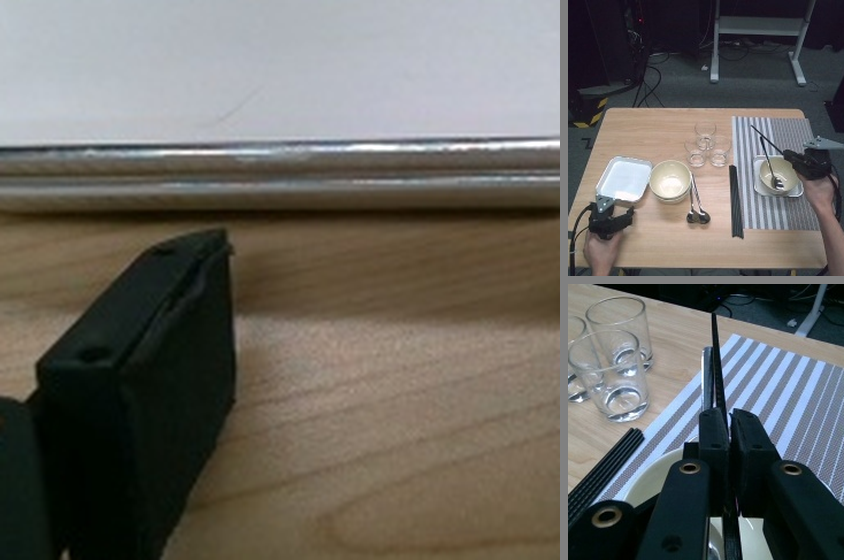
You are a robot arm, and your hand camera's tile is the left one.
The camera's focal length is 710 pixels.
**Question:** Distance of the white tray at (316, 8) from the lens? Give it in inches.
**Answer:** 5.3

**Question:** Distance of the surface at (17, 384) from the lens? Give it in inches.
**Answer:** 4.4

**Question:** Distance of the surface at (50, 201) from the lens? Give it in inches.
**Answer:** 4.3

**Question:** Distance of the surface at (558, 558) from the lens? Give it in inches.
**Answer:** 3.5

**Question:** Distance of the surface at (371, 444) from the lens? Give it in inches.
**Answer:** 4.0

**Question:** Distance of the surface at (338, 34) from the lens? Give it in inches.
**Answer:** 5.2

